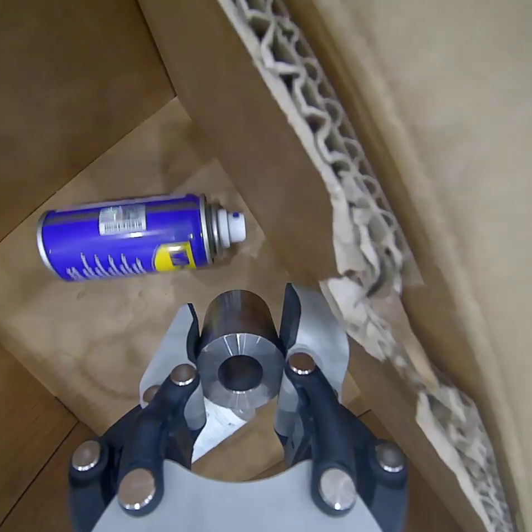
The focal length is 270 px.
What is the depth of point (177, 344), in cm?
10.1
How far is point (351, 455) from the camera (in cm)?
6.6
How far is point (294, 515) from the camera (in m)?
0.056
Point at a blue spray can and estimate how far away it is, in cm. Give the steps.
Pixel: (153, 233)
Opposite edges: (38, 248), (244, 223)
Span in the image = √((244 - 38)² + (248 - 223)²) = 208 px
True span ≈ 11.8 cm
Depth = focal length × true span / span in the image = 270 × 11.8 / 208 = 15.3 cm
